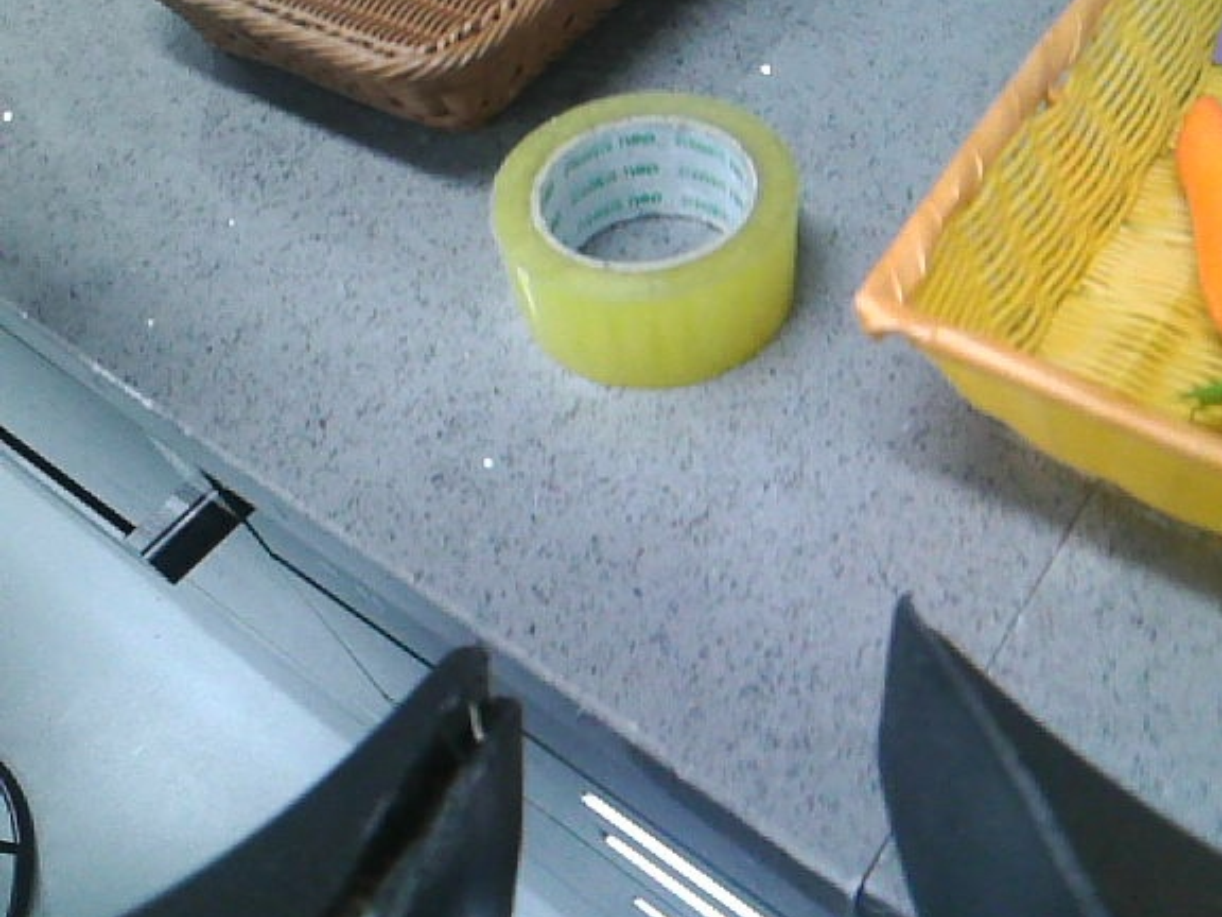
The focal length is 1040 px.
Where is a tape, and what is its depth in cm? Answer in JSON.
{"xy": [671, 321], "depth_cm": 35.7}
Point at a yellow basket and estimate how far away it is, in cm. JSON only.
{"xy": [1040, 274], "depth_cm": 36.1}
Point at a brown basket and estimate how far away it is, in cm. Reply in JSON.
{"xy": [351, 3], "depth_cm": 52.6}
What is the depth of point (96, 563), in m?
1.341
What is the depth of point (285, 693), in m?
1.215
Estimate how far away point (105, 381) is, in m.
0.416
